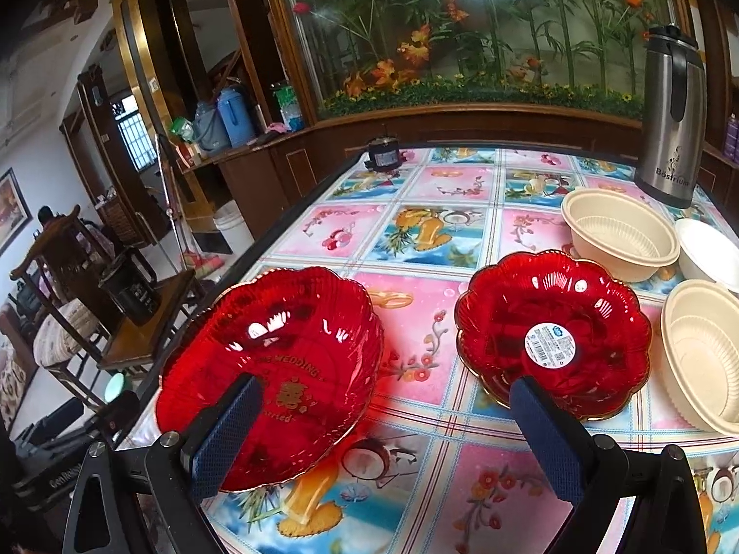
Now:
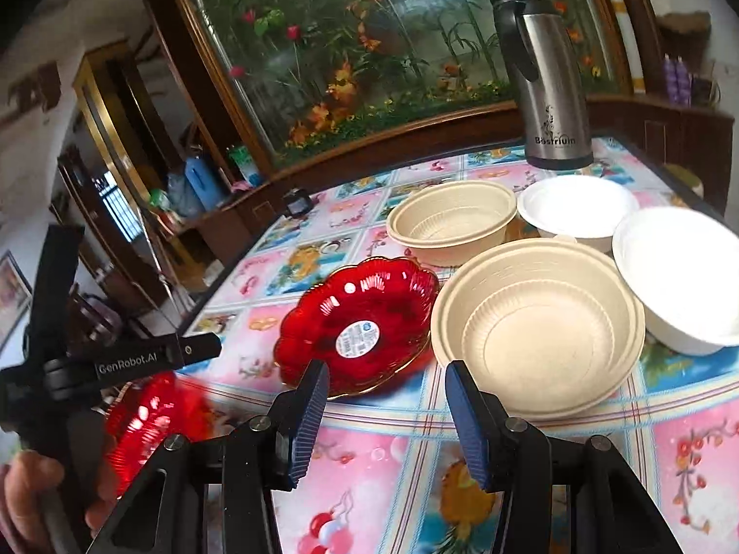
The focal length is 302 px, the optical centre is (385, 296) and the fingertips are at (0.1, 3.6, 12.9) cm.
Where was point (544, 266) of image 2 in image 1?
[712, 309]
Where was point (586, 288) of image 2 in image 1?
[733, 340]
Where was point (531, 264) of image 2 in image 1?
[705, 304]
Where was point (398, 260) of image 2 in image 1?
[584, 262]
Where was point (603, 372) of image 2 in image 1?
[735, 418]
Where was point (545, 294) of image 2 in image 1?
[702, 331]
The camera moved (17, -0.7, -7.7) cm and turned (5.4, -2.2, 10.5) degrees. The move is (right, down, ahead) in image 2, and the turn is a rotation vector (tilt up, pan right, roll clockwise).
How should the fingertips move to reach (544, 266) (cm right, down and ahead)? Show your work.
Same point in image 1: (712, 309)
Lens distortion: too large to triangulate
Depth ≈ 21.6 cm
Right of the camera ≈ 12.7 cm
Down from the camera ≈ -2.4 cm
From the fingertips = (right, down, depth) − fingertips = (12.7, -2.4, 21.6) − (0.1, 3.6, 12.9) = (12.6, -6.0, 8.7) cm
Between the fingers? no
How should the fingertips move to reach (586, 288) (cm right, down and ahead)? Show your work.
Same point in image 1: (733, 340)
Lens distortion: too large to triangulate
Depth ≈ 19.4 cm
Right of the camera ≈ 15.5 cm
Down from the camera ≈ -0.6 cm
From the fingertips = (right, down, depth) − fingertips = (15.5, -0.6, 19.4) − (0.1, 3.6, 12.9) = (15.4, -4.2, 6.5) cm
Between the fingers? no
